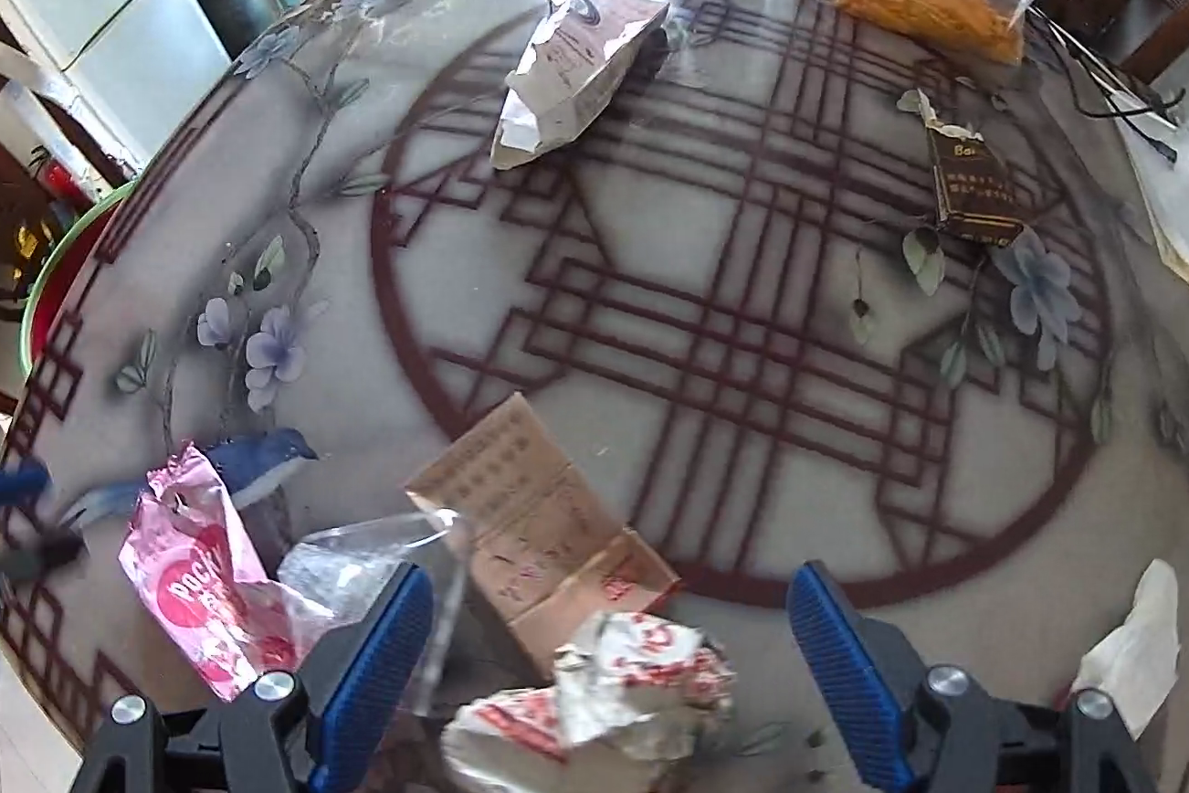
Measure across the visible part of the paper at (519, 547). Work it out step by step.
True size ≈ 5.1 cm
Opposite edges: (475, 581), (593, 492)
Size in pixels = sqrt((593 - 475)^2 + (581 - 492)^2) = 148 px
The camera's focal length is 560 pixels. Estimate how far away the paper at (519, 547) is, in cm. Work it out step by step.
Distance = focal length * true size / size in pixels = 560 * 5.1 / 148 = 19.3 cm
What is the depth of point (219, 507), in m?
0.20
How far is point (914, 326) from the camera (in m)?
0.23
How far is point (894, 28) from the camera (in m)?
0.30
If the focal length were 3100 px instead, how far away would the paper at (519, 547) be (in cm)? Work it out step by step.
Distance = focal length * true size / size in pixels = 3100 * 5.1 / 148 = 106.8 cm
